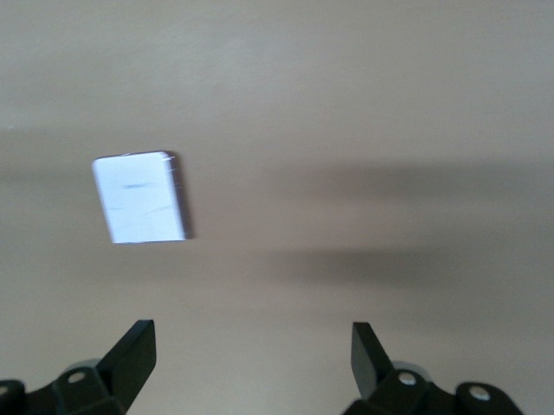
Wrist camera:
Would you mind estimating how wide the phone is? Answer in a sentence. The width across the phone works out to 78 mm.
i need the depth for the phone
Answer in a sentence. From the lens, the phone is about 300 mm away.
